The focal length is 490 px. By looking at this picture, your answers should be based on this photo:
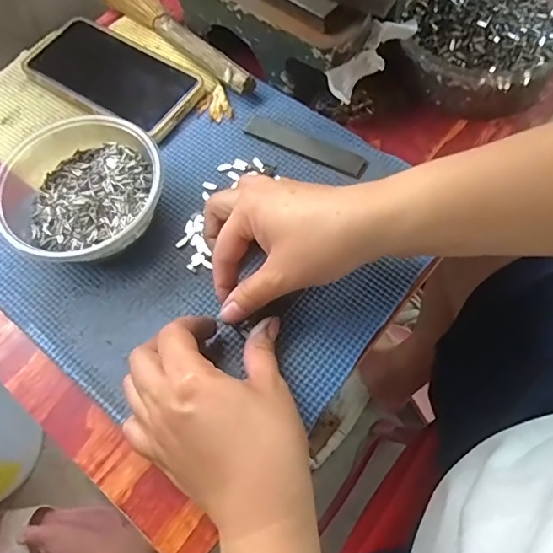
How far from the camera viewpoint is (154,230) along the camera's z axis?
0.362 meters

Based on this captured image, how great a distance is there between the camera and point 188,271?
347 mm

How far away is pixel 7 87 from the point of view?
0.439m

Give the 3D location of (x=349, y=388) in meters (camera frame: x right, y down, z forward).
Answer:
(0.158, 0.242, 1.058)

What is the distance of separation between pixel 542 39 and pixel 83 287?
394mm

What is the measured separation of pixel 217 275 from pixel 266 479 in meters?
0.130

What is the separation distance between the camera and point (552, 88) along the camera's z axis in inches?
16.14

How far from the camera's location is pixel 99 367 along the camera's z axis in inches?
12.75

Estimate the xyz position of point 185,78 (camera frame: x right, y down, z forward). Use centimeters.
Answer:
(-7.7, -16.7, 41.3)

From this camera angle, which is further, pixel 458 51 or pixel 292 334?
pixel 458 51

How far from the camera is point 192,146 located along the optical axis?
396 millimetres

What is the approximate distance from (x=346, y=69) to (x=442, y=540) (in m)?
0.350

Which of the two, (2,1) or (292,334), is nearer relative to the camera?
(292,334)

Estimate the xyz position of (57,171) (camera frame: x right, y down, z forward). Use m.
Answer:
(-0.165, -0.079, 0.369)

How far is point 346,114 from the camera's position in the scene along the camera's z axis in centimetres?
40.4

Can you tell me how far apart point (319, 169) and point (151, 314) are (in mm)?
167

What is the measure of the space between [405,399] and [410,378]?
43 millimetres

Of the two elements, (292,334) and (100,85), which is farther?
(100,85)

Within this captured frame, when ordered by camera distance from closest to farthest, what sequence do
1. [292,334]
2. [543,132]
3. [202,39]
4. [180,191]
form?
[543,132] < [292,334] < [180,191] < [202,39]

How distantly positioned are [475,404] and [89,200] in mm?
449

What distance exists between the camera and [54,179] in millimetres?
368

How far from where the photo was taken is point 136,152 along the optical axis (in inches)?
14.13

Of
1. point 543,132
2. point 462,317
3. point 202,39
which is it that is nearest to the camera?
point 543,132
